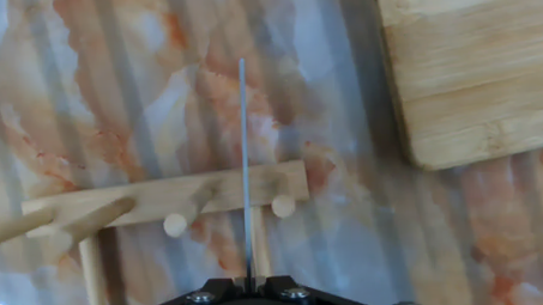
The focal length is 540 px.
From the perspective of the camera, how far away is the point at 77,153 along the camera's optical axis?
1.014 ft

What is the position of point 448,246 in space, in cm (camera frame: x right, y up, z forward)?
(9.9, -5.3, 30.8)

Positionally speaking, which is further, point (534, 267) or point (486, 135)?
point (534, 267)

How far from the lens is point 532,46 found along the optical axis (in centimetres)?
28.2

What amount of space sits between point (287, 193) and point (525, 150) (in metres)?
0.126

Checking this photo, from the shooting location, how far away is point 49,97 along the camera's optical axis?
1.008ft

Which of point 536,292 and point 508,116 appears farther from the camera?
point 536,292

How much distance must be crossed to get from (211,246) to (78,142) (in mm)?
97

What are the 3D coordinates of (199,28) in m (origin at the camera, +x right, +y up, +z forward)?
(-0.040, 0.070, 0.303)

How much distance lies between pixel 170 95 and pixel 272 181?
7.6 centimetres

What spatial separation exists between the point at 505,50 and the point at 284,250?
6.26 inches

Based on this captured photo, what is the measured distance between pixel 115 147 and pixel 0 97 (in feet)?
0.237

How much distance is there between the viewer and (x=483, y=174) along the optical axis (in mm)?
304

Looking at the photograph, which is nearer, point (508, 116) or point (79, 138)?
point (508, 116)

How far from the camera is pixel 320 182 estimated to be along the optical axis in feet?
1.009

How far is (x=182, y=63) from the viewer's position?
304mm

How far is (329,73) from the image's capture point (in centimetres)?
30.3

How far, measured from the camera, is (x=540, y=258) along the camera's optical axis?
0.307 meters

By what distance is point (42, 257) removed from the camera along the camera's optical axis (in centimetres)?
31.3

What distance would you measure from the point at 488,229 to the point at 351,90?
0.108 metres

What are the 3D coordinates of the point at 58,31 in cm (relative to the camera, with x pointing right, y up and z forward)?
(-12.1, 6.9, 30.4)
